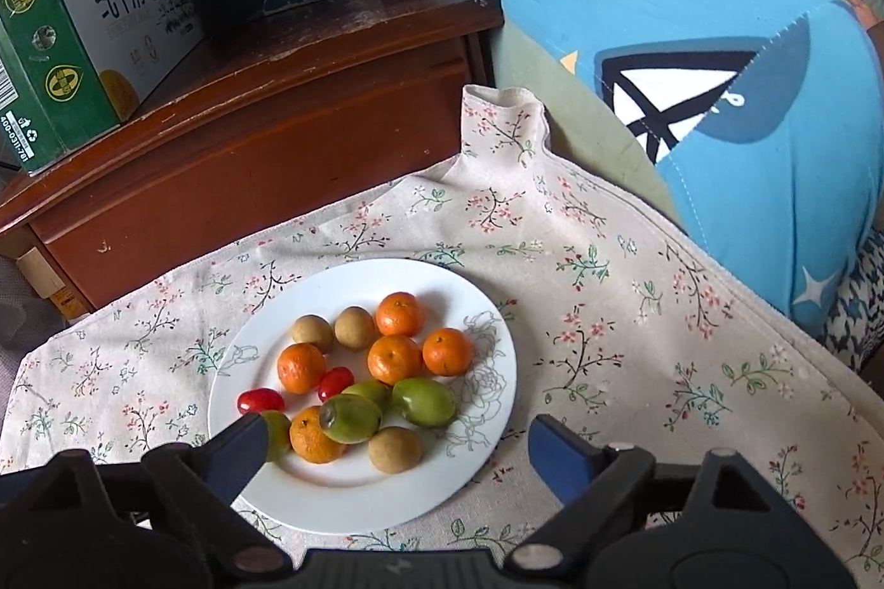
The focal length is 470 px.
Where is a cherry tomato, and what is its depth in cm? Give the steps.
Position in the image: (338, 379)
Edges: (316, 392), (351, 371)
Span in the image = √((351 - 316)² + (392 - 371)²) = 41 px
True span ≈ 2.6 cm
Depth = focal length × true span / span in the image = 470 × 2.6 / 41 = 29.8 cm
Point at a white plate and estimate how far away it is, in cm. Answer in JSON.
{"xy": [341, 497], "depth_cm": 24.5}
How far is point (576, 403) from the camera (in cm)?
25.6
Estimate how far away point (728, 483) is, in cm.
7.1
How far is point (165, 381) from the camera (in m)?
0.348
